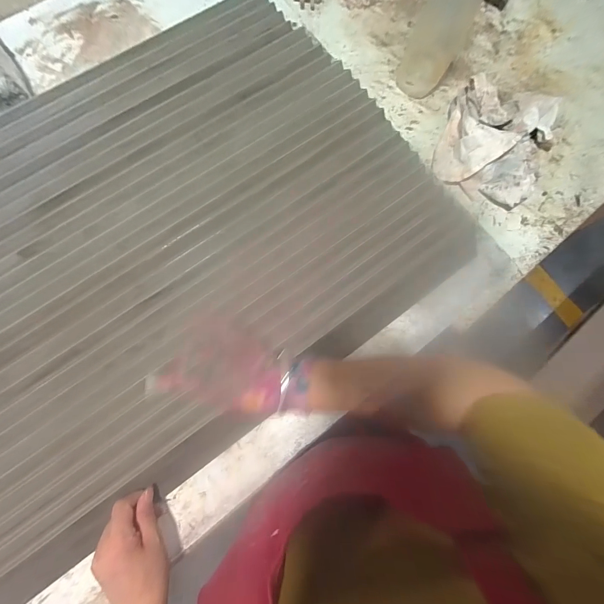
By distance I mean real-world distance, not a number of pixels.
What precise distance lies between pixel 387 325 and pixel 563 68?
0.62 m

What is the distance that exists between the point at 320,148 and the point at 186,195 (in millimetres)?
199

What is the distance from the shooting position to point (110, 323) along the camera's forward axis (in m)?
0.36

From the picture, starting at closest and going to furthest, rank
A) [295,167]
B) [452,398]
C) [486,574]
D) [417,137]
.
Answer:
1. [486,574]
2. [452,398]
3. [295,167]
4. [417,137]

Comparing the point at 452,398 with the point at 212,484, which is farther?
the point at 212,484

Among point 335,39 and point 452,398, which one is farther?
point 335,39

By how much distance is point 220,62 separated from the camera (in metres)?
0.43

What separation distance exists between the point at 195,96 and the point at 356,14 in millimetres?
381

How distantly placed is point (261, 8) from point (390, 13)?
27.2cm

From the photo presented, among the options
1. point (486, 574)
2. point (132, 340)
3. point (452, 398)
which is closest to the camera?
point (486, 574)

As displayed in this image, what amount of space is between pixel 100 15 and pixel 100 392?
2.020ft

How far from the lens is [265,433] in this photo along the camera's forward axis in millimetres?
402

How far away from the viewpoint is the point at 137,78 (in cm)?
41.9

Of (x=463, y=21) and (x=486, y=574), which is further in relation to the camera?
(x=463, y=21)

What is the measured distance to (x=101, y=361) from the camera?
35.9cm

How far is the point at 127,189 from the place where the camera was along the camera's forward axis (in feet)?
1.28

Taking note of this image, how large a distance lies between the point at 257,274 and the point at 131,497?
0.977 ft

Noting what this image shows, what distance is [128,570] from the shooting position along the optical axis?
0.30m

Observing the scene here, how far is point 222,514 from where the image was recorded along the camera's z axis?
0.38 m

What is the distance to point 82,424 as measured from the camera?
34.8 cm

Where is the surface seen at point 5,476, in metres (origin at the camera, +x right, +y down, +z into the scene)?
(-0.346, 0.203, 0.339)

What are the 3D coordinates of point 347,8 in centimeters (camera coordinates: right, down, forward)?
(8.6, -55.6, 55.0)

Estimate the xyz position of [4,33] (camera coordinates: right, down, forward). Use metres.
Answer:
(-0.482, -0.436, 0.470)
